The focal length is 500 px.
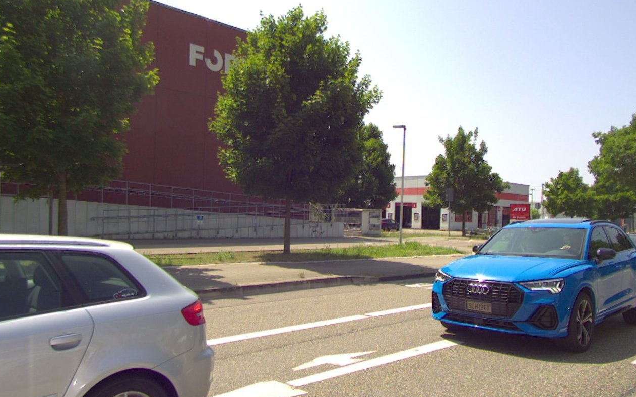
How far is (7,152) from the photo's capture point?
11.7 m

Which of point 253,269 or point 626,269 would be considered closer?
point 626,269

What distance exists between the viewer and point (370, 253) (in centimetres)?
1886

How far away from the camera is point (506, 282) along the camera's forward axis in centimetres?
611

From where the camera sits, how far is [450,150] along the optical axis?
4055cm

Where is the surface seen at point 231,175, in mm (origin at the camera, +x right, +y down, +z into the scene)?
(-2920, -733, 16783)

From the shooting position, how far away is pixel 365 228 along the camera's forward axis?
33.4m

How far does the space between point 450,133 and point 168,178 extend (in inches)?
960

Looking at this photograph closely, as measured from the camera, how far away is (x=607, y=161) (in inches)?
1515

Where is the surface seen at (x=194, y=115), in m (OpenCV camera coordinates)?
(-6.98, -4.48, 27.98)

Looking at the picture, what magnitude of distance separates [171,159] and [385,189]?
20285 millimetres

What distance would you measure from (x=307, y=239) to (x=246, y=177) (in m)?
10.7

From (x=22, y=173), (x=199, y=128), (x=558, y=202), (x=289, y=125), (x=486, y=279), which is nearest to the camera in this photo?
(x=486, y=279)

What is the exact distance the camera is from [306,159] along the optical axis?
1560 cm

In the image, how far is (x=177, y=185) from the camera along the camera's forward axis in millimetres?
27238

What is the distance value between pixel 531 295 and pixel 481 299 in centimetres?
57

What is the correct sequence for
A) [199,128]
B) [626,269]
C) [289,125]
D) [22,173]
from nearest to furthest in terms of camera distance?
[626,269], [22,173], [289,125], [199,128]

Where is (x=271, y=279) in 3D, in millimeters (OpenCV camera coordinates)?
(-1088, 1809, 11523)

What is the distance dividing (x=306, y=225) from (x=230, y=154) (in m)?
14.0

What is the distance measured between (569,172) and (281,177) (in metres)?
50.1

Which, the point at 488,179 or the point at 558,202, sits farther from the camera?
the point at 558,202

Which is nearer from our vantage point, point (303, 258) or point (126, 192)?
point (303, 258)

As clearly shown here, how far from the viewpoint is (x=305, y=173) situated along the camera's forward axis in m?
16.2
